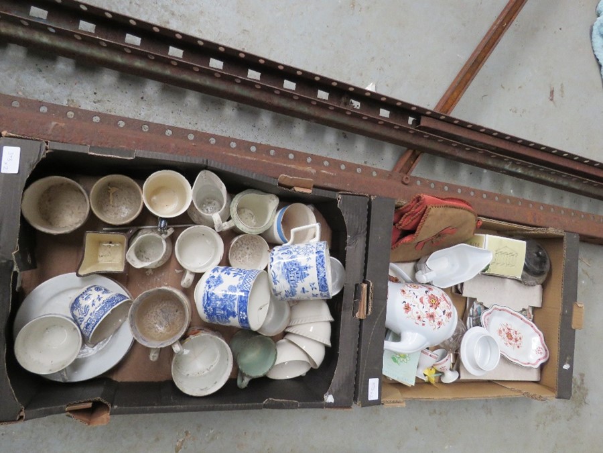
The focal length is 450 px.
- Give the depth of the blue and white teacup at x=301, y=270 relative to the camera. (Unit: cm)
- Maybe 63.9 cm.
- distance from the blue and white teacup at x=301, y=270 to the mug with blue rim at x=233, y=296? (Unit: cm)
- The distance is about 10.1 cm.
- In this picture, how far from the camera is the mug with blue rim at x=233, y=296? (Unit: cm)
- 62.1 cm.
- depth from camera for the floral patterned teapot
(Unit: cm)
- Somewhere near 74.5 cm.
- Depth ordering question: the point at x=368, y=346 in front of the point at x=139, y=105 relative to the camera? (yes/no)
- yes
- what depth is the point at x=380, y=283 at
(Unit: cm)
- Its depth is about 69.0 cm.
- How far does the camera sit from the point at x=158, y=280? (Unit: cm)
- Depth: 69.9 cm.
